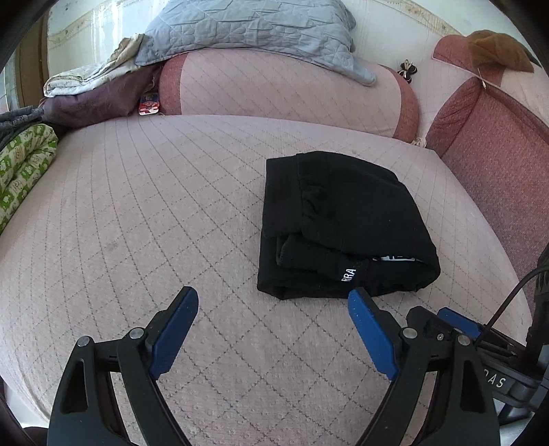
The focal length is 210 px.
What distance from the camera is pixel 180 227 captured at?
0.725 feet

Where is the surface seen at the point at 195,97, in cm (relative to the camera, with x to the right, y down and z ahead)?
(-21.0, -35.7, 46.1)

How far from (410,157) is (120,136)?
2.353ft

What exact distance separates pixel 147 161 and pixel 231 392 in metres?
0.35

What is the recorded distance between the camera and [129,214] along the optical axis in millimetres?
224

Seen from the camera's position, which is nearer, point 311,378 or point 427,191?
point 311,378

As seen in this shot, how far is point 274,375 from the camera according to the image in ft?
0.45

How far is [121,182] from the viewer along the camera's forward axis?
0.26m

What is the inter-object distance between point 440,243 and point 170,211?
0.39 m

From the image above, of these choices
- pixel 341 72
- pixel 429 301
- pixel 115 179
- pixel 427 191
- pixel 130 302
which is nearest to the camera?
pixel 130 302

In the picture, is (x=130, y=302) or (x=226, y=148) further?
(x=226, y=148)

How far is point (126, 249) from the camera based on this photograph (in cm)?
19.1

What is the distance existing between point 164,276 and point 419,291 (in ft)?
0.91

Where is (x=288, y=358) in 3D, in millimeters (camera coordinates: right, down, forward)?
(12, 103, 147)

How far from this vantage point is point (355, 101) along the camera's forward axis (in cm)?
46.2

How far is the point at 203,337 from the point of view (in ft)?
0.49

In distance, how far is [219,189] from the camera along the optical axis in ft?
0.88

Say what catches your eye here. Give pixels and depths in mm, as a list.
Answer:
- black pants (343, 219): 185 mm
- quilted sofa seat (137, 213): 226 mm
